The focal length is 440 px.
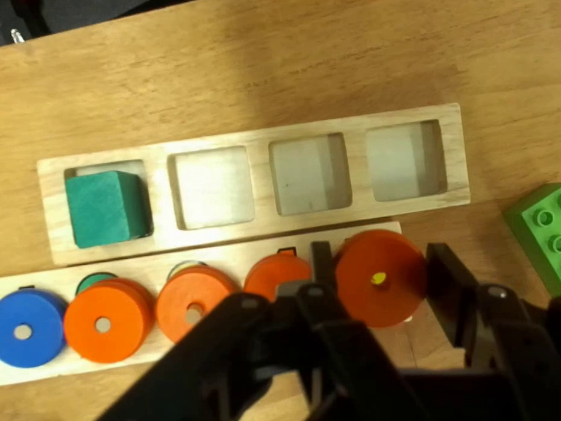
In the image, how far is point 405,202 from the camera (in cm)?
22.6

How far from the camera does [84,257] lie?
0.222 meters

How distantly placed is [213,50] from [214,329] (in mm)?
171

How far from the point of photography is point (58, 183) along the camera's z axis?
0.721 ft

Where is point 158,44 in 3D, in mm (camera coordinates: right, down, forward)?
(-63, -86, 234)

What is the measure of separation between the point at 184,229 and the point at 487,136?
6.67 inches

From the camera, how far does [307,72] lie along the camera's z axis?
0.235 metres

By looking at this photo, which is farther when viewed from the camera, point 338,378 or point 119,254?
point 119,254

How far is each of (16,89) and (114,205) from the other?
3.64 inches

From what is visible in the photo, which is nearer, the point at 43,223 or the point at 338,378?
the point at 338,378

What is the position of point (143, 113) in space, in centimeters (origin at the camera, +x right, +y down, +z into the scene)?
(-7.1, -5.1, 23.4)

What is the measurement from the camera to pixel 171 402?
0.279 ft

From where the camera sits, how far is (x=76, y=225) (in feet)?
0.651

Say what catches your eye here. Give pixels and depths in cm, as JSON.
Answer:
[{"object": "slotted wooden tray", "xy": [260, 175], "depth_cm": 22.4}, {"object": "round orange block", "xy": [381, 304], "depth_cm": 15.2}, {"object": "green cube", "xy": [102, 208], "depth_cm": 19.8}]

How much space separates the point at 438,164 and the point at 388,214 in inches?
1.48

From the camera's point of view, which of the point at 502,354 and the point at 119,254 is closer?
the point at 502,354

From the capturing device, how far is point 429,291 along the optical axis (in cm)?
16.3

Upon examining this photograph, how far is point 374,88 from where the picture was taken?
0.236 metres
